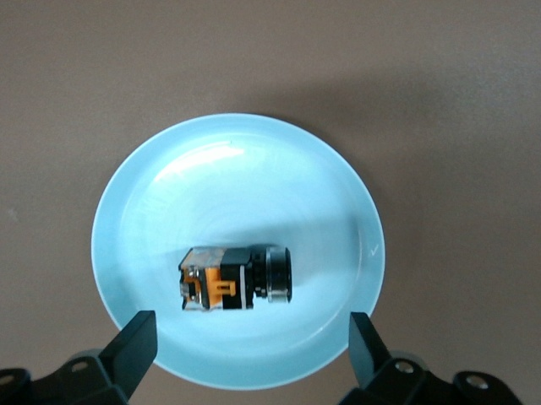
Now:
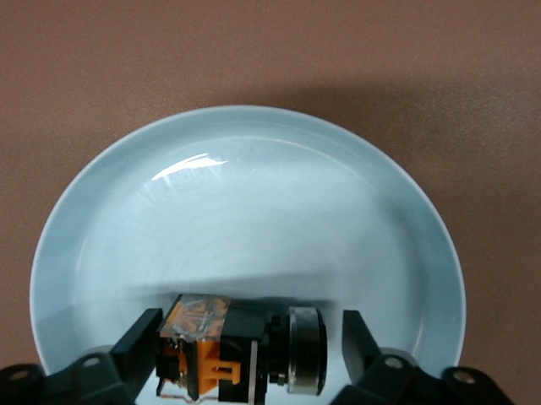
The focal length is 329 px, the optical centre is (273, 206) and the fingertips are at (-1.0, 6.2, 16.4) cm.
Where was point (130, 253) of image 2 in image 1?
[154, 222]
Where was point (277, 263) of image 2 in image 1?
[256, 219]
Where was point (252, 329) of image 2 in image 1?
[241, 259]
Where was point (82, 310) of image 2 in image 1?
[126, 264]
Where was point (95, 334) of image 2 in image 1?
[136, 282]
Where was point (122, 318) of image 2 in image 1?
[152, 270]
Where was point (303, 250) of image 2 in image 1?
[274, 208]
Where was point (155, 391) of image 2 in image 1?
[181, 306]
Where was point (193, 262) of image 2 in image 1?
[198, 224]
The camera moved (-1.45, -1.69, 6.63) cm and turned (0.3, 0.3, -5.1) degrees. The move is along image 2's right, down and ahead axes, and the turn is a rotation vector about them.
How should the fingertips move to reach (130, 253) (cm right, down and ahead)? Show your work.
In image 1: (154, 222)
Lens distortion: small
Without the rotation = (154, 222) rotated by (-0.3, -0.3, 5.1) degrees = (151, 213)
Parallax in y = 213 - 253 = -40 px
Pixels from centre = 213 - 206 = 7 px
Depth = (focal length * move down - pixels from centre * move ahead) / parallax = (329 * (-1.69) - 7 * 6.63) / (-40) = (-556.01 - 46.41) / (-40) = -602.42 / (-40) = 15.1 cm
Right of the camera = (x - centre x) * depth / focal length = (130 - 273) * 15.1 / 329 = -6.6 cm
Down from the camera = (y - centre y) * depth / focal length = (253 - 206) * 15.1 / 329 = 2.2 cm
Offset = (right, down, depth) - fingertips = (-6.6, 2.2, 15.1) - (-1.0, 6.2, 16.4) = (-5.6, -4.0, -1.3) cm
Between the fingers? no
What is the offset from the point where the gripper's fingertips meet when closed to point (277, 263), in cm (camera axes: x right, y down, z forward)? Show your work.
In image 1: (256, 219)
Lens distortion: small
Without the rotation = (256, 219) rotated by (-0.3, -0.3, 5.1) degrees = (253, 219)
Parallax in y = 219 - 263 = -44 px
Pixels from centre = 219 - 206 = 13 px
Depth = (focal length * move down - pixels from centre * move ahead) / parallax = (329 * (-1.69) - 13 * 6.63) / (-44) = (-556.01 - 86.19) / (-44) = -642.2 / (-44) = 14.6 cm
Right of the camera = (x - centre x) * depth / focal length = (277 - 273) * 14.6 / 329 = 0.2 cm
Down from the camera = (y - centre y) * depth / focal length = (263 - 206) * 14.6 / 329 = 2.5 cm
Offset = (right, down, depth) - fingertips = (0.2, 2.5, 14.6) - (-1.0, 6.2, 16.4) = (1.2, -3.7, -1.8) cm
Between the fingers? no
